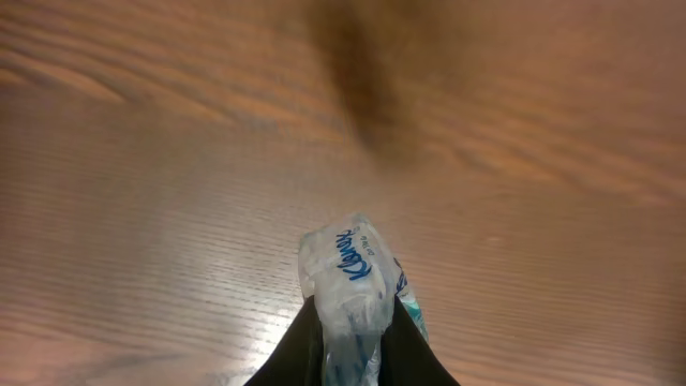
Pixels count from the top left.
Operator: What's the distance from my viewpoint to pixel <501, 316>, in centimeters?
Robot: 29.0
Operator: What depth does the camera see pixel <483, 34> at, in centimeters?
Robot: 25.8
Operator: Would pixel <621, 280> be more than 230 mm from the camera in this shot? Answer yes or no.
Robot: Yes
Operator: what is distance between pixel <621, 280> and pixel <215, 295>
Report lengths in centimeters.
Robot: 33.5
